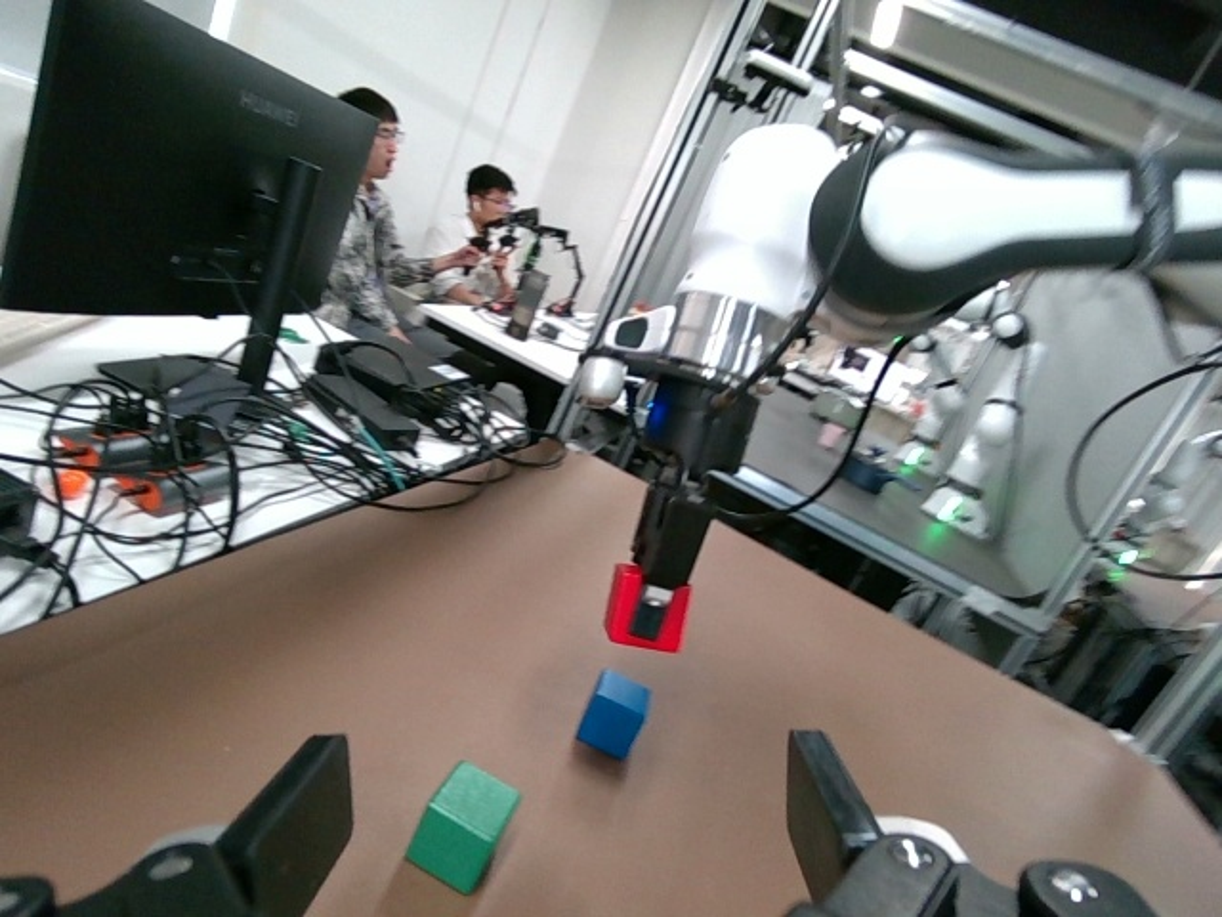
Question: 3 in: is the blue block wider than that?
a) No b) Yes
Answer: a

